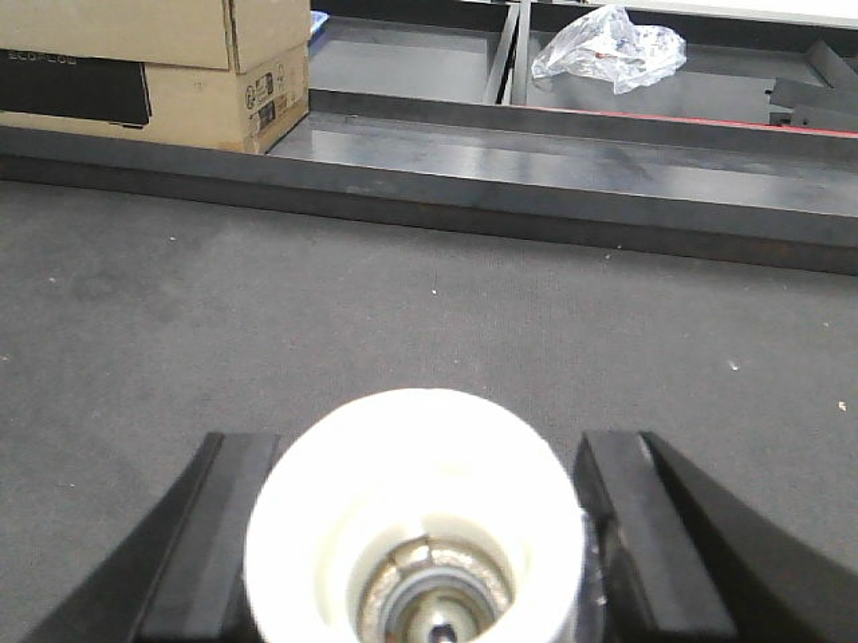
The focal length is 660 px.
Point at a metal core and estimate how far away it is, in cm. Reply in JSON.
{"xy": [418, 560], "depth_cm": 10.6}
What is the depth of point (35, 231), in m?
0.790
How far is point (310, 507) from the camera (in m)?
0.098
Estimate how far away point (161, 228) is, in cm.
80.4
